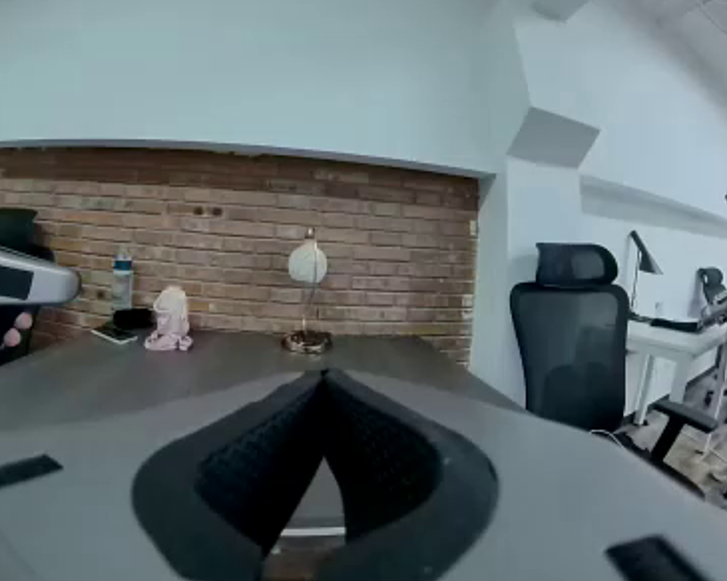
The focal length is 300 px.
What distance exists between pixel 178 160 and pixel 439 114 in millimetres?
1012

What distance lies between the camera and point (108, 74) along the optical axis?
662 millimetres

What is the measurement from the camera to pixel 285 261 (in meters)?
1.071

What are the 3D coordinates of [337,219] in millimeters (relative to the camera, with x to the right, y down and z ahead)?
(-96, -262, 1096)

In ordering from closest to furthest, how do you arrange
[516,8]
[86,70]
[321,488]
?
[321,488] → [86,70] → [516,8]

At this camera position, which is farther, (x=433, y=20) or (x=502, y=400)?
(x=433, y=20)

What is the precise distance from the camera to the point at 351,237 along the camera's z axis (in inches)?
43.99

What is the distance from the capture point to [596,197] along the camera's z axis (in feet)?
4.618

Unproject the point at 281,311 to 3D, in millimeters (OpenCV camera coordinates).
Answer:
(-298, 83, 1093)

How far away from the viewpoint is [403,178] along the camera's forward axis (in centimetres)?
113.4

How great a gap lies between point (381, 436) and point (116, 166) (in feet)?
4.284

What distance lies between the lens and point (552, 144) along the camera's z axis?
996 millimetres

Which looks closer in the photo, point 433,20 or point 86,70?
point 86,70

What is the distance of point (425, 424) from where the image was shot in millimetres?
82

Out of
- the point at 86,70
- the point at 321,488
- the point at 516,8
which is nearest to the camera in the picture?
the point at 321,488

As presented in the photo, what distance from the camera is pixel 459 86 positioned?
3.285ft

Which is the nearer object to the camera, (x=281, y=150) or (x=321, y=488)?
(x=321, y=488)

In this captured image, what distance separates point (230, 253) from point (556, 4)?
5.452 ft

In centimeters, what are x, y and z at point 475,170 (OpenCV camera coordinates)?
(44.1, -44.7, 106.7)

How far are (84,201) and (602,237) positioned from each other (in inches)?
97.27

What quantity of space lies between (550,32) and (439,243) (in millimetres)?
1017

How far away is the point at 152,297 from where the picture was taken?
968 millimetres

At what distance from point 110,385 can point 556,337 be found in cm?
126.4
